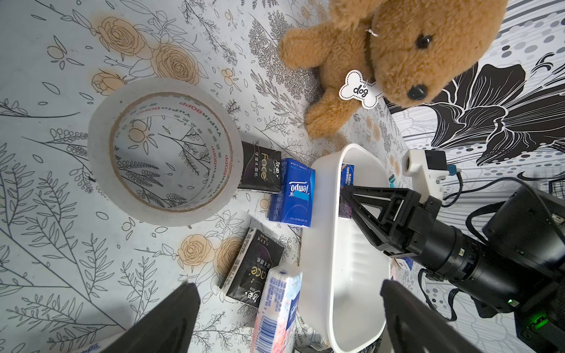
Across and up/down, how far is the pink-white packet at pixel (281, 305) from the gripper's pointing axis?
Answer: left by 0.4 cm, down by 10.0 cm
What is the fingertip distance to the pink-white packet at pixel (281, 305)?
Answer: 11.5 cm
